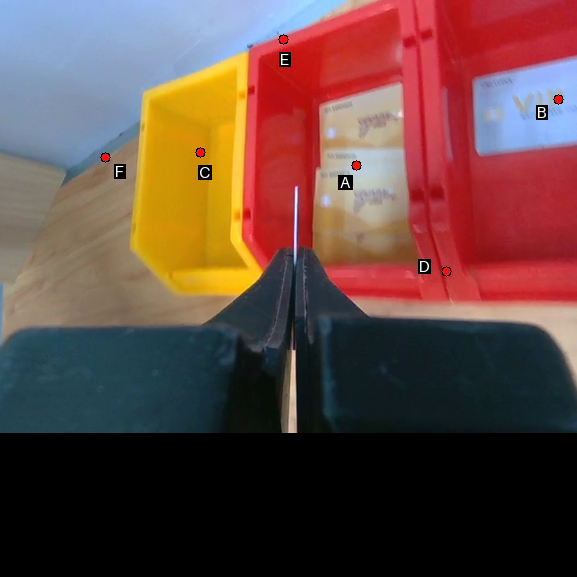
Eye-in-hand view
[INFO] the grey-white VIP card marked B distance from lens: 235 mm
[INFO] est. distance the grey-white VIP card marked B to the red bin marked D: 135 mm
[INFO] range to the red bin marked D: 204 mm
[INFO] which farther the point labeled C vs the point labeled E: the point labeled C
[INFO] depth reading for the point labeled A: 302 mm
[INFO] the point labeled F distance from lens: 524 mm
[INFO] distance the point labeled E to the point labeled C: 153 mm
